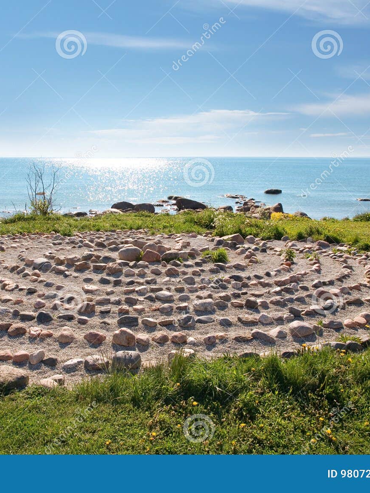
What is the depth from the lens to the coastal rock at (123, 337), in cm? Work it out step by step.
Edge pixels: (112, 337), (135, 337)
Real size parallel to the image plane ~ 35.3 cm
Size in the image = 135 - 112 = 23 px
Focal length ~ 420 px
Distance from the camera = focal length * real size / size in the image = 420 * 35.3 / 23 = 644.6 cm
